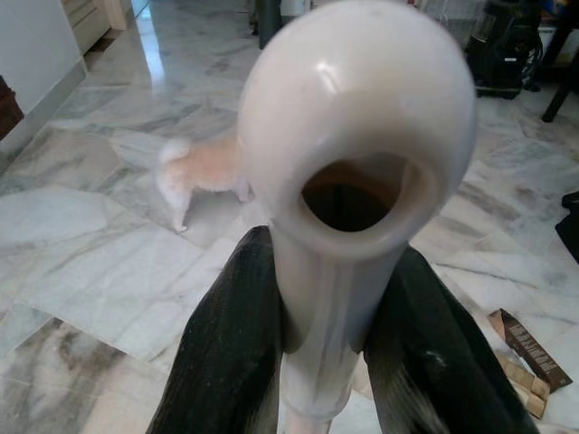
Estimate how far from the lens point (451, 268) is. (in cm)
Estimated at 103.1 centimetres.
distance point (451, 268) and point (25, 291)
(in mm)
Estimated: 1139 millimetres.
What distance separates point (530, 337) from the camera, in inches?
The camera is 33.4 inches from point (530, 337).
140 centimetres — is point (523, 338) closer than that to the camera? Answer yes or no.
yes
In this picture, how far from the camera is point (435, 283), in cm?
Close to 7.0 centimetres.
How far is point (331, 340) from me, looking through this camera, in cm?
That's 7.4 centimetres.
